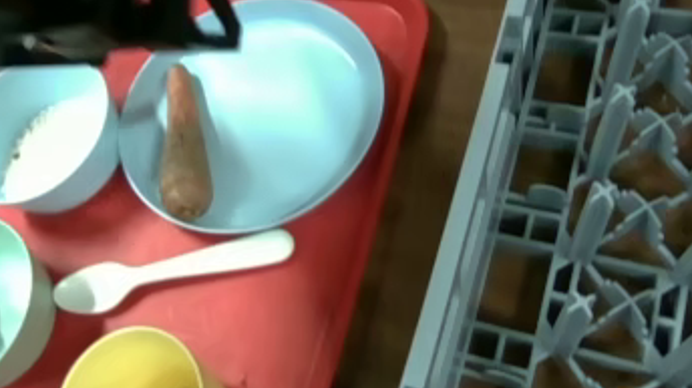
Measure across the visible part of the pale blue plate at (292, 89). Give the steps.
Physical span: about 18.5 cm
Opposite edges: (137, 194), (370, 44)
Span in pixels = sqrt((370 - 137)^2 + (194 - 44)^2) = 277 px
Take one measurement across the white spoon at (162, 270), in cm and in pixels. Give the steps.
Physical span: about 15.8 cm
Opposite edges: (55, 301), (289, 234)
Span in pixels = sqrt((289 - 55)^2 + (301 - 234)^2) = 243 px
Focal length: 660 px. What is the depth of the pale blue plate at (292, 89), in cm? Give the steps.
Distance from the camera = focal length * physical span / span in pixels = 660 * 18.5 / 277 = 44.1 cm
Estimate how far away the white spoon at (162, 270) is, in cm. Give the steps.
Distance from the camera = focal length * physical span / span in pixels = 660 * 15.8 / 243 = 42.9 cm
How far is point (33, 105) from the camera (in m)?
0.483
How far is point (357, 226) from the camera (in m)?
0.402
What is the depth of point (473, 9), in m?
0.449
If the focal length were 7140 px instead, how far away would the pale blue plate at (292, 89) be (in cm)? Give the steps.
Distance from the camera = focal length * physical span / span in pixels = 7140 * 18.5 / 277 = 476.9 cm
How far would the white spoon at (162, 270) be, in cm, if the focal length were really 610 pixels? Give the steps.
Distance from the camera = focal length * physical span / span in pixels = 610 * 15.8 / 243 = 39.7 cm
